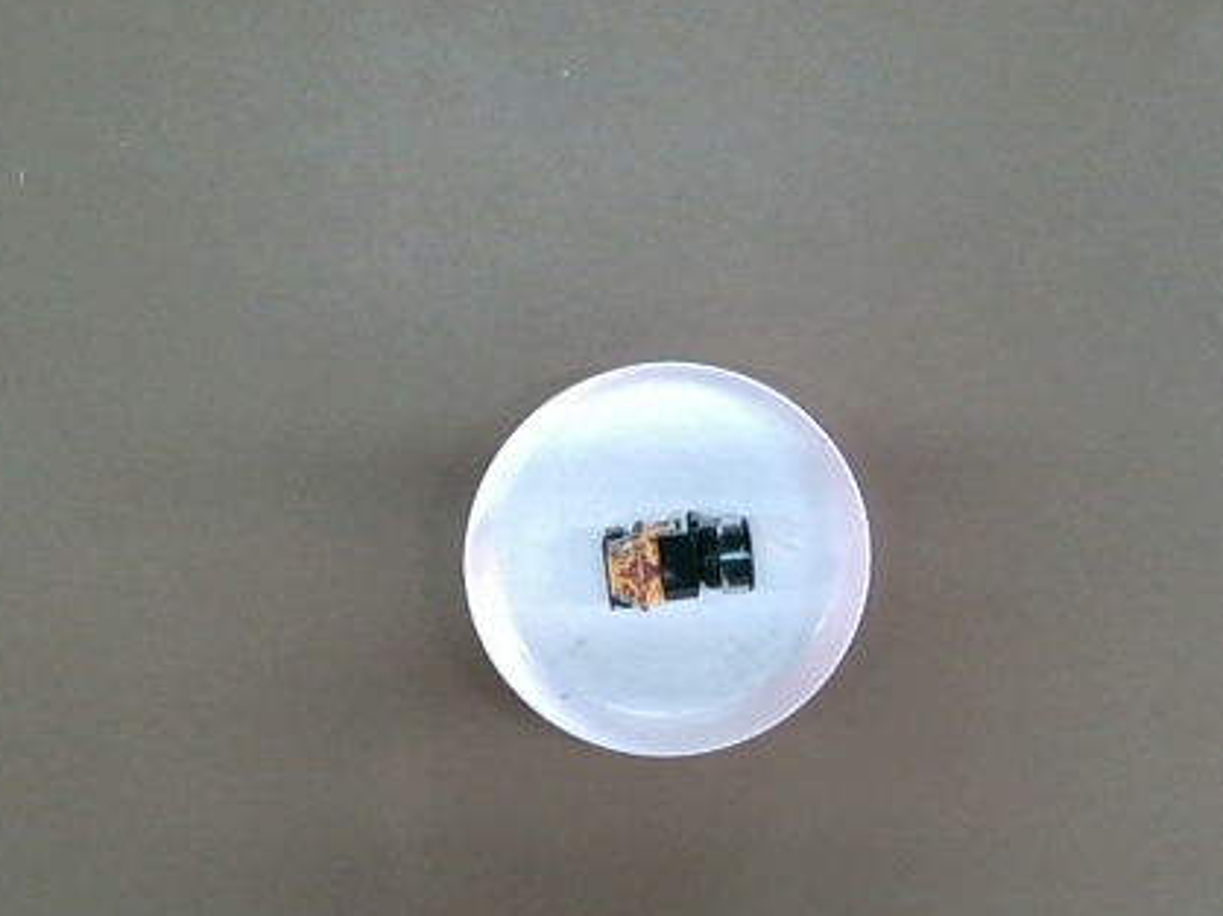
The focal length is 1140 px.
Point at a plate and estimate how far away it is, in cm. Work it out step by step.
Pixel: (648, 443)
Edges: (466, 560), (870, 560)
Size in the image = 870 - 466 = 404 px
True size ≈ 18.5 cm
Depth = focal length * true size / size in the image = 1140 * 18.5 / 404 = 52.2 cm
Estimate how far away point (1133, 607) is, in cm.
54.2
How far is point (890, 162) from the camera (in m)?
0.492
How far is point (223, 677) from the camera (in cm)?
54.3
